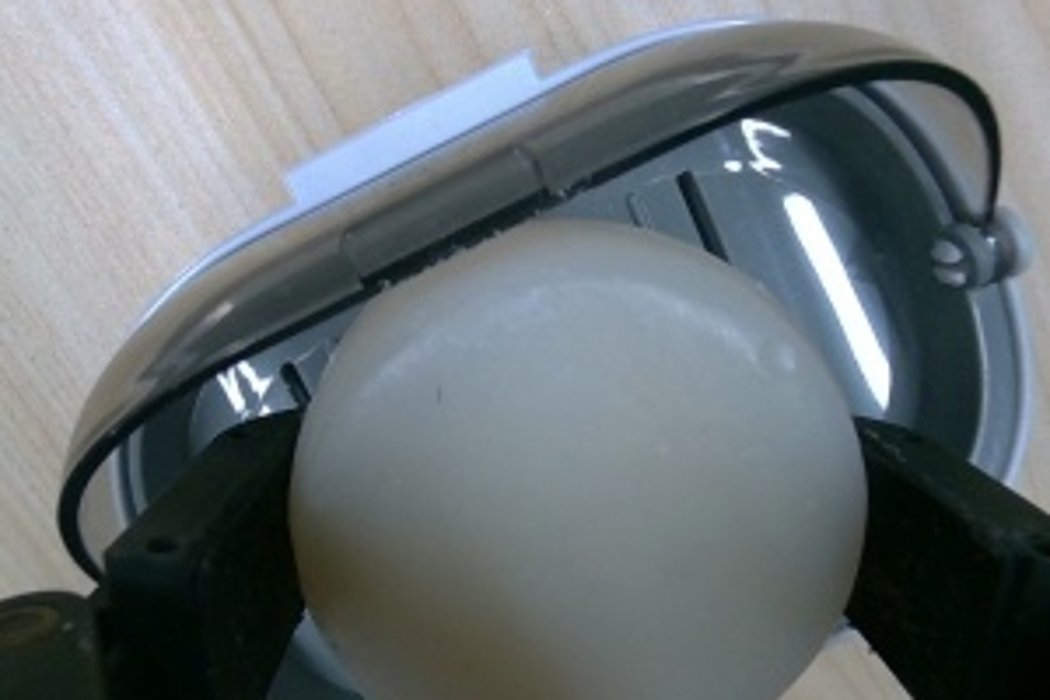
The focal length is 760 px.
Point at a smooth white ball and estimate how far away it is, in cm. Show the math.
Position in the image: (579, 491)
Edges: (324, 628), (828, 376)
Size in the image = sqrt((828 - 324)^2 + (628 - 376)^2) = 563 px
Physical size ≈ 6.0 cm
Depth = focal length * physical size / size in the image = 760 * 6.0 / 563 = 8.1 cm
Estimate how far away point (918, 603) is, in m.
0.08
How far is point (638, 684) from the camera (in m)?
0.08
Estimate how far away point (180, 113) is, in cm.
13.6
